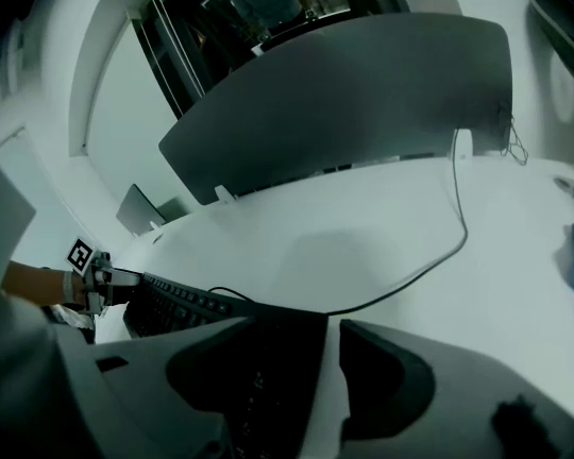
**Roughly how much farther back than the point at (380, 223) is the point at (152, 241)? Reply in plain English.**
The extra depth of the point at (152, 241) over the point at (380, 223) is 44.4 cm.

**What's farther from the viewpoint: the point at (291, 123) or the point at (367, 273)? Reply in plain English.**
Of the point at (291, 123) and the point at (367, 273), the more remote from the camera is the point at (291, 123).

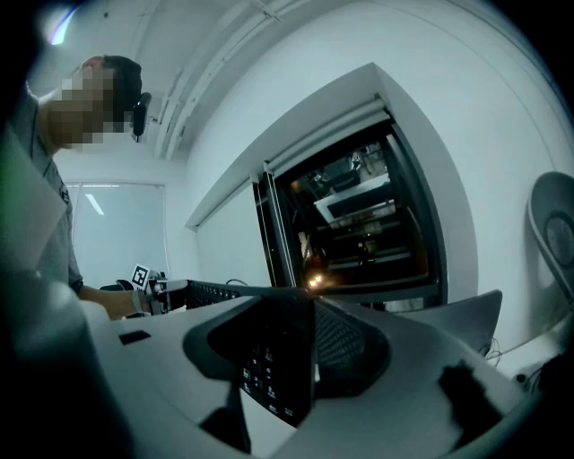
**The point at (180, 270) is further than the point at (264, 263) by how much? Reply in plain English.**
The front-to-back separation from the point at (264, 263) back to the point at (180, 270) is 53.5 cm.

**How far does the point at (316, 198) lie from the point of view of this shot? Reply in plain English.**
Relative to the camera, the point at (316, 198) sits at a depth of 106.0 cm.

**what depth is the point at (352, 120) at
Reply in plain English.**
The point at (352, 120) sits 49.8 cm from the camera.

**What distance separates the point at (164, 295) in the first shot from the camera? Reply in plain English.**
The estimated depth of the point at (164, 295) in the first shot from the camera is 17.0 cm.

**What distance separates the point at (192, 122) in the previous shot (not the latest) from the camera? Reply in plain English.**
The point at (192, 122) in the previous shot (not the latest) lies at roughly 30.7 cm from the camera.

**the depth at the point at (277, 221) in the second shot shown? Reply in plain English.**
Looking through the camera, the point at (277, 221) in the second shot shown is about 81.5 cm away.

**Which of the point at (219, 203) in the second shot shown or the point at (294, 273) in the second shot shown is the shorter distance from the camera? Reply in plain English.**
Between the point at (219, 203) in the second shot shown and the point at (294, 273) in the second shot shown, the one that comes first in depth is the point at (294, 273) in the second shot shown.

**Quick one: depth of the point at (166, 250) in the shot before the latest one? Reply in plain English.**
The distance from the camera to the point at (166, 250) in the shot before the latest one is 43.5 cm.

